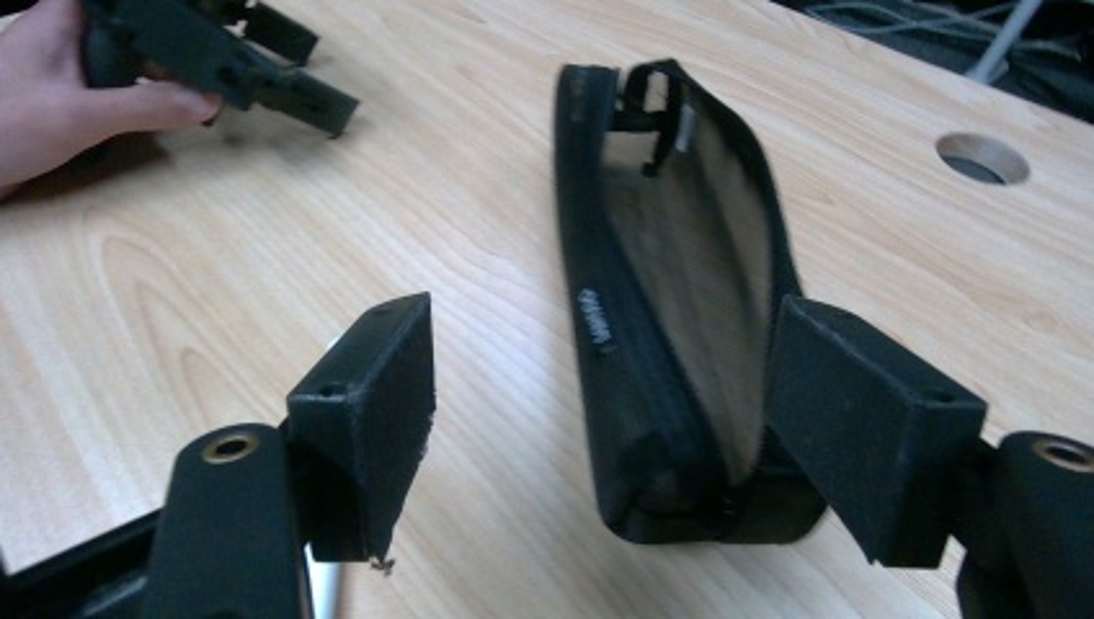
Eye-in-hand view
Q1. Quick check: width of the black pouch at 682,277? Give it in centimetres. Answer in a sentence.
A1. Edge to edge, the black pouch at 682,277 spans 6.6 cm.

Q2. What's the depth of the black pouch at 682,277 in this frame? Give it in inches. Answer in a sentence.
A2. From the viewpoint of this photo, the black pouch at 682,277 is 10.3 in away.

